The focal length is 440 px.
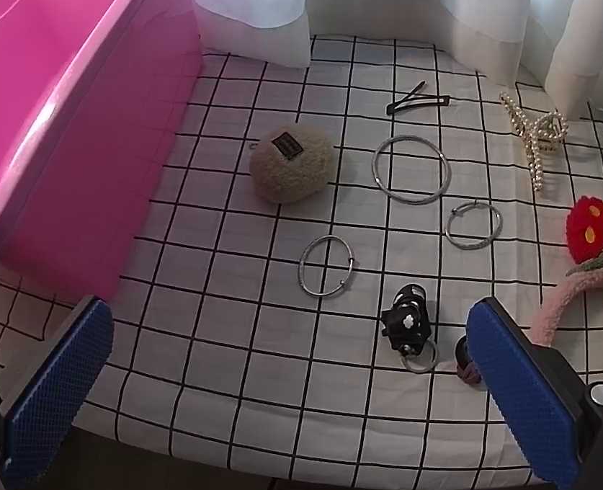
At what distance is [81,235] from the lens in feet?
0.925

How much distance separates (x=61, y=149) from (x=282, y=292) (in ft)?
0.658

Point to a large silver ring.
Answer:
(409, 168)

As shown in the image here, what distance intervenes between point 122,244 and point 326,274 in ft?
0.565

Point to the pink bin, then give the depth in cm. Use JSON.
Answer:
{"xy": [16, 125], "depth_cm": 42.0}

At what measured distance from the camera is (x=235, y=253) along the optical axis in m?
0.371

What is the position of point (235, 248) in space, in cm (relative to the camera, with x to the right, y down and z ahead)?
(-5.5, 0.4, 37.2)

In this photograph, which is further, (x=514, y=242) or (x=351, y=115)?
(x=351, y=115)

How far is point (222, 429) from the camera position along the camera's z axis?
1.026ft

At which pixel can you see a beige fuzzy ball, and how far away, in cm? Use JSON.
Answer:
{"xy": [293, 166], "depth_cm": 35.6}

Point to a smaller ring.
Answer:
(328, 266)

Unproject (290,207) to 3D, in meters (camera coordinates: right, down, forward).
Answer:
(-0.009, -0.032, 0.385)

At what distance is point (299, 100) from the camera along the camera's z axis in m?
0.431

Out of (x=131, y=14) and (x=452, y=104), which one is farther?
(x=452, y=104)

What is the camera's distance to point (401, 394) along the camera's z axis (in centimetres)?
31.8

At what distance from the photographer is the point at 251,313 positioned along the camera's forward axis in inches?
13.77

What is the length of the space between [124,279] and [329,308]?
0.176 metres

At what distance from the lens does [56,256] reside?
0.255 meters

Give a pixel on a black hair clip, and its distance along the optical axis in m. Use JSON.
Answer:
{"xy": [416, 103], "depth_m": 0.417}

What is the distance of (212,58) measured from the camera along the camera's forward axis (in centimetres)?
46.3

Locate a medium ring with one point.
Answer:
(472, 225)

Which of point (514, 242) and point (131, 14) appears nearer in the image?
point (131, 14)

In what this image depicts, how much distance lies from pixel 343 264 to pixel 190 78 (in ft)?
0.811
